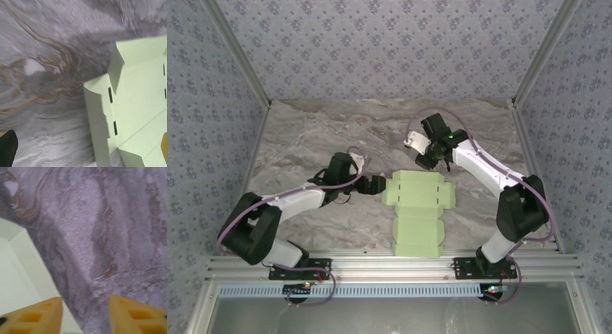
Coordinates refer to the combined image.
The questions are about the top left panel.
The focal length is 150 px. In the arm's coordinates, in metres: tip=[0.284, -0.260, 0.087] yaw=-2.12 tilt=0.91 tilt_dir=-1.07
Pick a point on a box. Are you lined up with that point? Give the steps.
Box: pixel (141, 96)
Spot straight below the gripper: (48, 136)
Offset right in the picture: about 0.140 m
Offset up in the picture: about 0.060 m
Picture right, in the arm's axes = (cos(yaw), sin(yaw)) = (cos(-2.12), sin(-2.12)) = (-0.522, -0.853)
Picture up, in the arm's axes = (-sin(yaw), cos(yaw)) = (0.853, -0.522)
Move = offset right * picture right + offset up * picture up = 0.140 * (-0.522, -0.853) + 0.060 * (0.853, -0.522) = (-0.022, -0.151) m
Target = tip + move = (0.284, -0.260) + (-0.022, -0.151) = (0.262, -0.411) m
Length of the move = sqrt((-0.022)^2 + (-0.151)^2) = 0.153 m
Lined up (within 0.02 m)? 0.153 >= 0.02, so no
